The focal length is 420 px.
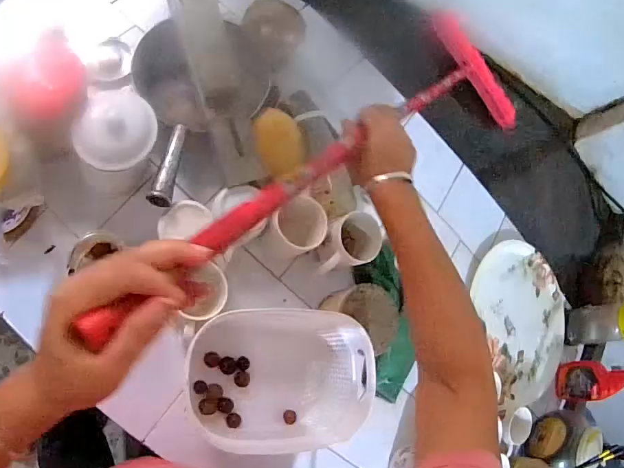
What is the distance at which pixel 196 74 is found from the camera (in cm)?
52.0

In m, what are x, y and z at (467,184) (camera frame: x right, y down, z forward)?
(0.317, -0.100, 0.817)

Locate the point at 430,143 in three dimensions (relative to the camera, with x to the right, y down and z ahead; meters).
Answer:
(0.233, -0.178, 0.793)

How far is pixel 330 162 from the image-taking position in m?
0.391

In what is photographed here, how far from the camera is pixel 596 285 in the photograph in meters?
0.880

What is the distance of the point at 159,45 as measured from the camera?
542mm

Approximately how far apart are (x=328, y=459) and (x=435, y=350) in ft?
1.067

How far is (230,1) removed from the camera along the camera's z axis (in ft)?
2.180

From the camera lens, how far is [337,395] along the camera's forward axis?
0.548 m

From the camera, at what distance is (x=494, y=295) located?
0.770 metres

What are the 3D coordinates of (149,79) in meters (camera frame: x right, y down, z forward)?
(-0.227, -0.221, 0.538)

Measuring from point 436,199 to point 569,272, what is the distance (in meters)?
0.457

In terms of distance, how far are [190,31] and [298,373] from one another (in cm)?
50.8

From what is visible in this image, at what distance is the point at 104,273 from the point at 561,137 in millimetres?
1264

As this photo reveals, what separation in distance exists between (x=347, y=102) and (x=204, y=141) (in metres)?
0.263

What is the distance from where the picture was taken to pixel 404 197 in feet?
1.425

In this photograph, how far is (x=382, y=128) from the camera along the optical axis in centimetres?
44.0
